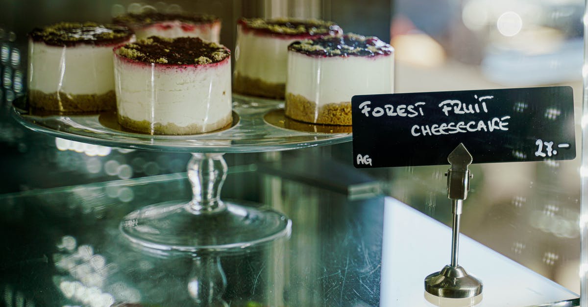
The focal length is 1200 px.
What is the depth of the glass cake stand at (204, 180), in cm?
72.7
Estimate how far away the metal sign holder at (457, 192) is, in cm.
64.1
